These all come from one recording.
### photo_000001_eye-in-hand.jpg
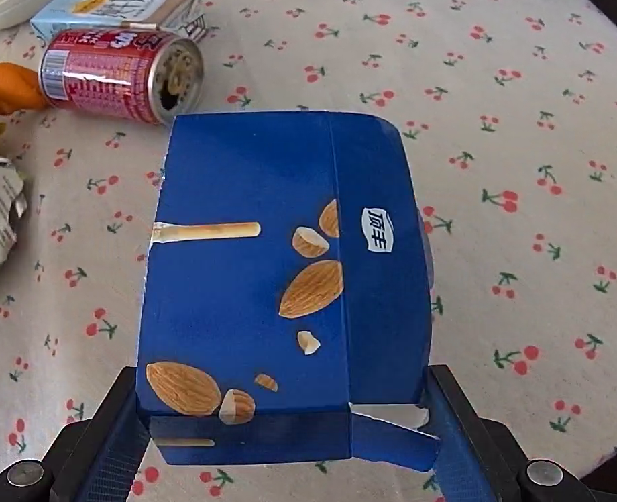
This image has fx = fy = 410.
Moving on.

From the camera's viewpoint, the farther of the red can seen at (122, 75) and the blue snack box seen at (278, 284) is the red can.
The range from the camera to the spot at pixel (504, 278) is 16.6 cm.
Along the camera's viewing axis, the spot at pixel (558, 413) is 13.9 cm out.
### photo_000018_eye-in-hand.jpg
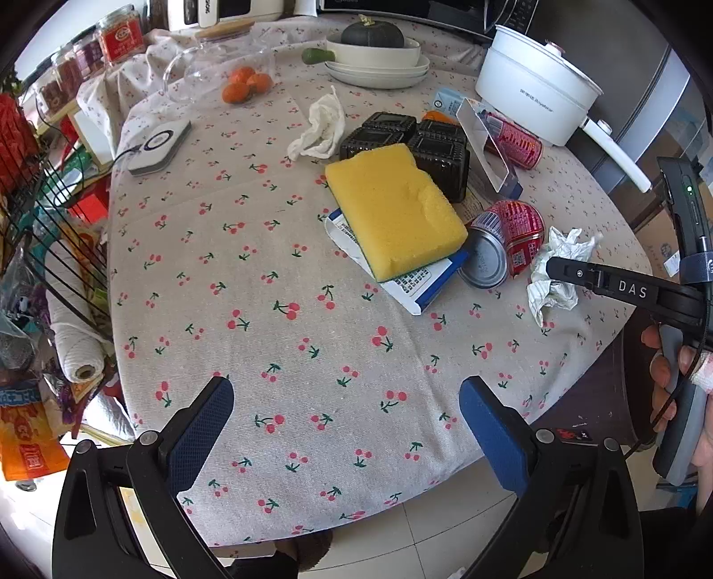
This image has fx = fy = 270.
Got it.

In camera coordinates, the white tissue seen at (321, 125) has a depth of 21.8 cm.
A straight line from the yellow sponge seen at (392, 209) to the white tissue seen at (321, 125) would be 13.9 cm long.
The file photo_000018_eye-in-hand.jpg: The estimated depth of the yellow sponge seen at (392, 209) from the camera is 15.2 cm.
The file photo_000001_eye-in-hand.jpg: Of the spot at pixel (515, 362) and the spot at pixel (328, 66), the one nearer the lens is the spot at pixel (515, 362).
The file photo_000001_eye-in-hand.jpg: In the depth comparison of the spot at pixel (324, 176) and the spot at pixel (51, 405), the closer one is the spot at pixel (324, 176).
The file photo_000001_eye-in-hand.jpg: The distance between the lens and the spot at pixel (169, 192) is 11.1 cm.
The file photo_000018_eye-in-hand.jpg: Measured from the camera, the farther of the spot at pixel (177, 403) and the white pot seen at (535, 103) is the white pot seen at (535, 103).
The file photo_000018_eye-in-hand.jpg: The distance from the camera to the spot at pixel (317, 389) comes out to 15.8 cm.
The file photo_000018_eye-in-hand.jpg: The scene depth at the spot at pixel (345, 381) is 16.2 cm.
